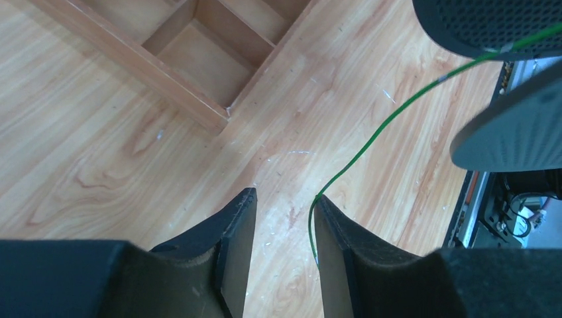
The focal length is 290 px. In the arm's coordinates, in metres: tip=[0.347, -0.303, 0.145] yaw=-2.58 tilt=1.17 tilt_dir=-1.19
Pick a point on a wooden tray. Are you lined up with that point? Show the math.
Wooden tray: at (193, 46)
Going straight down, the gripper lands at: (229, 214)
Error right in the image ≈ -0.050 m
Error up in the image ≈ 0.159 m
Image right, in the arm's axes = (cos(yaw), sin(yaw)) = (cos(-2.58), sin(-2.58)) = (-0.846, -0.533)
Image up, in the arm's axes = (-sin(yaw), cos(yaw)) = (0.533, -0.846)
Move = error right × image right + error up × image up = -0.050 × (-0.846, -0.533) + 0.159 × (0.533, -0.846) = (0.127, -0.108) m
Target = tip + move = (0.347, -0.303) + (0.127, -0.108) = (0.474, -0.411) m
Length of the move = √(0.127² + (-0.108)²) = 0.167 m
Lined up (within 0.02 m)? 0.167 ≥ 0.02, so no
